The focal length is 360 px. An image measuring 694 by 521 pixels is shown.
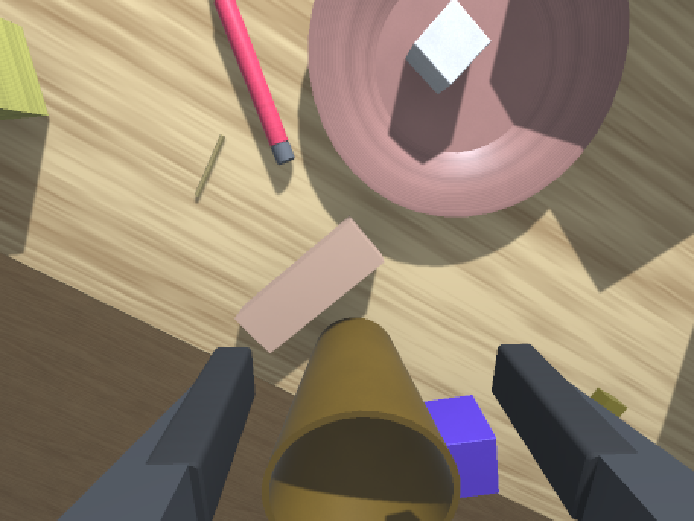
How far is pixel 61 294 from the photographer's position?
104.2 cm

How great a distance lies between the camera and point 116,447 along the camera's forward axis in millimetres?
1182

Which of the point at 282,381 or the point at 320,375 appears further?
the point at 282,381

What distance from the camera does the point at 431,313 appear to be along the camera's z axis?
0.252 meters

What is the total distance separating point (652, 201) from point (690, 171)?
2.8 cm

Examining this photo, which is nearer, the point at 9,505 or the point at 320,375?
the point at 320,375

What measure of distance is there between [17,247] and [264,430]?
1089 millimetres

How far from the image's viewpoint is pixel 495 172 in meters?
0.216

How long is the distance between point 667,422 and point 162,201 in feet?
1.334

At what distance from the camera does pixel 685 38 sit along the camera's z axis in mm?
208

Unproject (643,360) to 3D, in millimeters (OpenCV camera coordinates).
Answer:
(220, 74, 263)

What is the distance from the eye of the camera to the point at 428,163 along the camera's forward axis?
217mm

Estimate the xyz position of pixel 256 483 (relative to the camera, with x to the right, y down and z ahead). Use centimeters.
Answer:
(-30.9, 76.3, 122.7)

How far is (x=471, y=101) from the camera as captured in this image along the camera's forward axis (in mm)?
212

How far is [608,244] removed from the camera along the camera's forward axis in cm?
24.0

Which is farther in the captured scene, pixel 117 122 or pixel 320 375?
pixel 117 122

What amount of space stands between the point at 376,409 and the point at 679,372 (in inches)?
10.65
